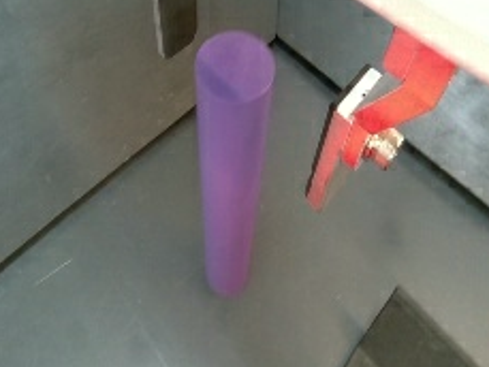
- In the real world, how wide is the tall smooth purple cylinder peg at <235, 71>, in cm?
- Something like 2.8cm.
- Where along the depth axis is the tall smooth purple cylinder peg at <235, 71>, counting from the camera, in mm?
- 132mm from the camera.
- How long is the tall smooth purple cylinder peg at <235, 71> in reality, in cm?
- It's 14.6cm long.
